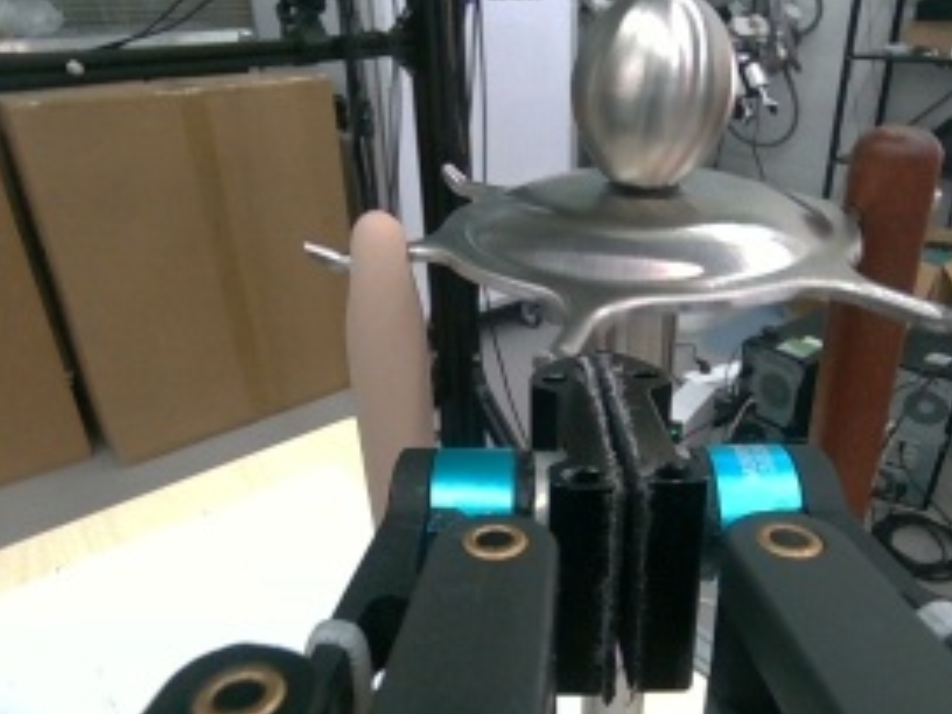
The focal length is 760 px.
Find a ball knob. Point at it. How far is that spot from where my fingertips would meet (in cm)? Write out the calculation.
Where the fingertips would meet: at (576, 434), depth ~ 11.2 cm
Ball knob: at (656, 85), depth ~ 14.0 cm
Forward = object depth - fingertip depth = 14.0 - 11.2 = 2.8 cm
Right of the fingertips ~ 1.7 cm
Down from the fingertips ~ -6.3 cm
Total distance = sqrt(forward**2 + right**2 + down**2) = sqrt(2.8**2 + 1.7**2 + (-6.3)**2) = 7.1 cm
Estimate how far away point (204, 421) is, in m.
2.076
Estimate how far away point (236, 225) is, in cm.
195.3
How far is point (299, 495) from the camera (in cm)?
74.2
